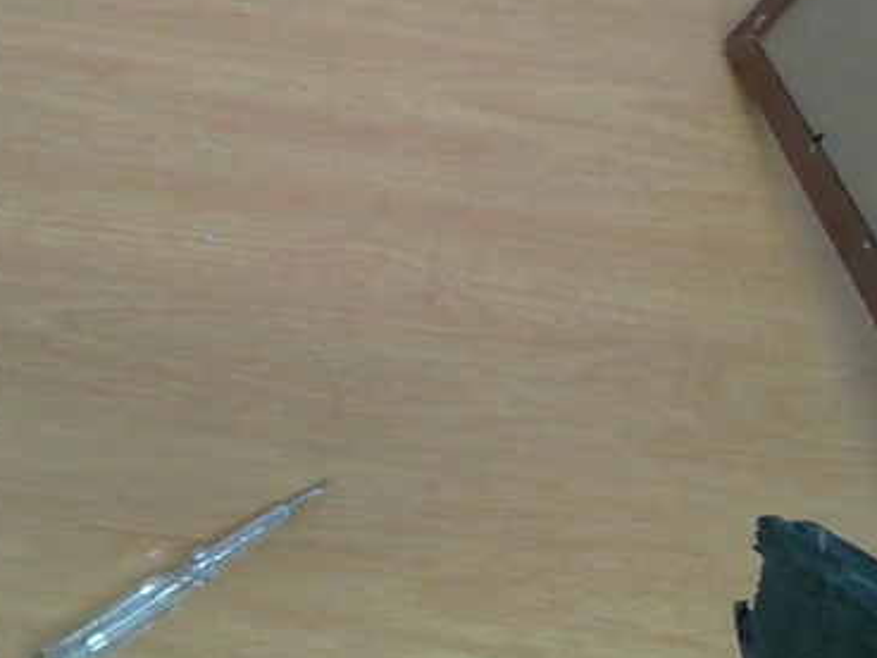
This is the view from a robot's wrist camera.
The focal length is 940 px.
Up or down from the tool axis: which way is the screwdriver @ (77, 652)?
down
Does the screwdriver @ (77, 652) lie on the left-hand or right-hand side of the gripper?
left
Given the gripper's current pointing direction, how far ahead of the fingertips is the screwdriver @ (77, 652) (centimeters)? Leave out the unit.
17
